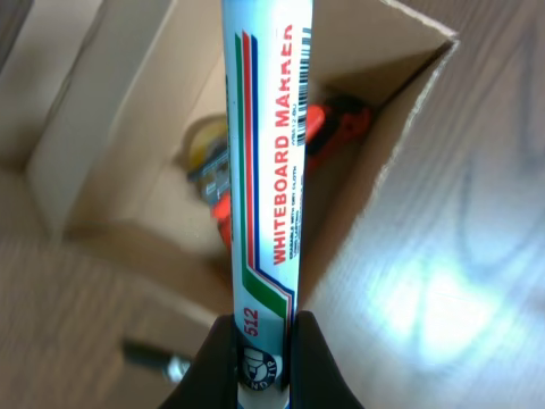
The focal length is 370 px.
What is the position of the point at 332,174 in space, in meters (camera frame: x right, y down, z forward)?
(0.046, -0.023, 0.289)

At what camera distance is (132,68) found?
0.644 ft

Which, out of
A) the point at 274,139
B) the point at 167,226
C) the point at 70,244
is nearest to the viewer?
the point at 274,139

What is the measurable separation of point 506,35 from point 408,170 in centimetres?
12.8

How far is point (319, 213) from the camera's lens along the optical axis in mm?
289

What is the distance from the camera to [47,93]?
286 millimetres

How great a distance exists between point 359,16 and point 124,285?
0.831ft

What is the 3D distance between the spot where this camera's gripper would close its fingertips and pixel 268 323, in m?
0.017

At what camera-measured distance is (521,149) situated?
0.293 m

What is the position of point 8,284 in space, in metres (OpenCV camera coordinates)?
(-0.217, 0.066, 0.291)

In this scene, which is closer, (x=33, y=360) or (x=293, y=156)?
(x=293, y=156)

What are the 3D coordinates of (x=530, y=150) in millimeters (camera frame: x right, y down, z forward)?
(200, -42, 294)

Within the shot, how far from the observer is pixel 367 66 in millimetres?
240

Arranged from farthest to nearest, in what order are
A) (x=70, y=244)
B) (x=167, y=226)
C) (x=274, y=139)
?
(x=167, y=226)
(x=70, y=244)
(x=274, y=139)

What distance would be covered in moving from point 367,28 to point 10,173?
286mm

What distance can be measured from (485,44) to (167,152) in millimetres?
259

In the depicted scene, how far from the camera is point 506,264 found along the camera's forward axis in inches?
11.69

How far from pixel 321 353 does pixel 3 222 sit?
315mm

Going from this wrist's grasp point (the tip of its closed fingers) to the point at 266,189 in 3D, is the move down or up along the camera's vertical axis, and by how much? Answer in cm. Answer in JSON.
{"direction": "up", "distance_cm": 3.7}

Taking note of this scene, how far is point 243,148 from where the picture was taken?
6.8 cm

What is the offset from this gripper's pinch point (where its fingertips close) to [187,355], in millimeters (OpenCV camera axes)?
(-63, 88, 200)

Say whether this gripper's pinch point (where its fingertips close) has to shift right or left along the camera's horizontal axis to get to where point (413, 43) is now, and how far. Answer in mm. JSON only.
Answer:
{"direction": "right", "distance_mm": 82}

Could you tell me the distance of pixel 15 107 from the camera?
0.285 meters

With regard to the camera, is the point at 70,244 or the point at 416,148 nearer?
the point at 70,244

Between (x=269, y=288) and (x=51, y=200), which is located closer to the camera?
(x=269, y=288)

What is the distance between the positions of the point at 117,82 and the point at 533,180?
30.8 centimetres

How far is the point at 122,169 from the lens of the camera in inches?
8.96
